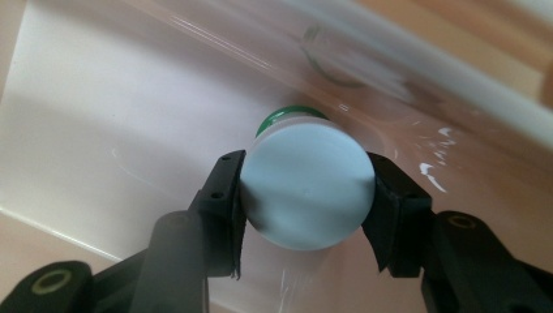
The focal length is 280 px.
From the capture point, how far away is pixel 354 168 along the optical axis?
8.3 cm

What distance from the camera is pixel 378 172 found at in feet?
0.287

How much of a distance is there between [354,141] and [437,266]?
38 millimetres

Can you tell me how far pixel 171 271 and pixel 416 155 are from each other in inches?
5.85

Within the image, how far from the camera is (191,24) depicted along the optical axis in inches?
5.61

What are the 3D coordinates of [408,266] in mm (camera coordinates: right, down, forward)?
(36, 30, 76)

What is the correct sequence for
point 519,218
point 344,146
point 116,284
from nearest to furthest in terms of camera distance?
point 116,284, point 344,146, point 519,218

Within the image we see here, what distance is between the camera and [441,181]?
16.6 cm

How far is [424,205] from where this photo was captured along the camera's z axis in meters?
0.072

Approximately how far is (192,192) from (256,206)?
9.2 centimetres

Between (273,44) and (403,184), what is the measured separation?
99 mm

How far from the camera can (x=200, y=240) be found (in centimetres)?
6.2

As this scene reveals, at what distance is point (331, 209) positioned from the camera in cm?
8.5

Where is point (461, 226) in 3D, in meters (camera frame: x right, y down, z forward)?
(0.044, 0.017, 0.067)

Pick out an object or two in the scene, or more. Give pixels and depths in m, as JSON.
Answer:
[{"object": "white round container", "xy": [307, 215], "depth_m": 0.086}]

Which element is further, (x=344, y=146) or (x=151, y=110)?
(x=151, y=110)

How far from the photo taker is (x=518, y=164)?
161 millimetres

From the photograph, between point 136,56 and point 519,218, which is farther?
point 519,218
